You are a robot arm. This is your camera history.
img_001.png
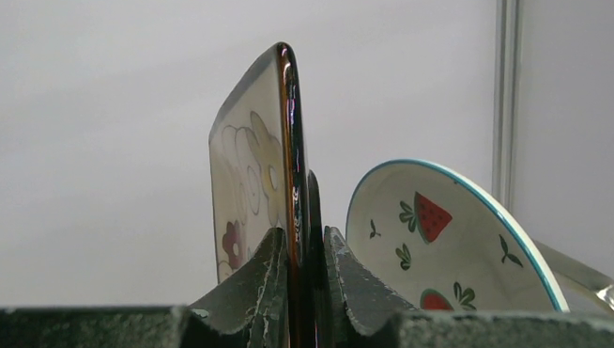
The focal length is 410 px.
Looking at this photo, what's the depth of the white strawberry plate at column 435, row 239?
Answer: roughly 24.4 cm
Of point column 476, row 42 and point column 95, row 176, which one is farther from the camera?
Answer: point column 476, row 42
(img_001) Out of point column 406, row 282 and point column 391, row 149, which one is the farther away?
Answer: point column 391, row 149
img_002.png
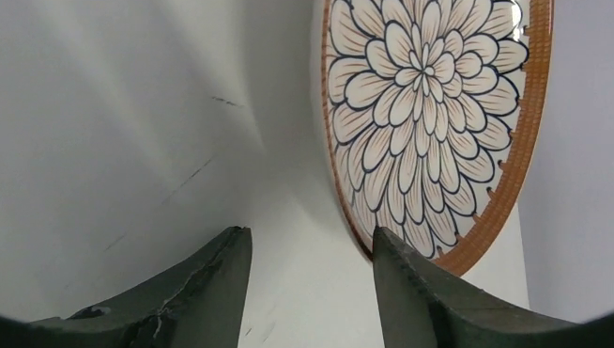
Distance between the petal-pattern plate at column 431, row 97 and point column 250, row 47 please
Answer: roughly 10.7 cm
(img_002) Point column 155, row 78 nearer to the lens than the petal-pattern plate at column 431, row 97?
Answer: yep
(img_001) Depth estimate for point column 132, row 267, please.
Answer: roughly 56.0 cm
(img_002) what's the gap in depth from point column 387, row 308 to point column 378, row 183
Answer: roughly 7.4 cm
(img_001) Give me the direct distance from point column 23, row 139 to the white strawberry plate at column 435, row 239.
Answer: roughly 46.4 cm
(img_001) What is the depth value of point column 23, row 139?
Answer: roughly 46.6 cm
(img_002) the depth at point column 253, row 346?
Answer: roughly 16.5 cm
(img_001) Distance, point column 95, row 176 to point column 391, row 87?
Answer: roughly 44.6 cm
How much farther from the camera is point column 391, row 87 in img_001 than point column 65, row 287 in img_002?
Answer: 53.9 cm
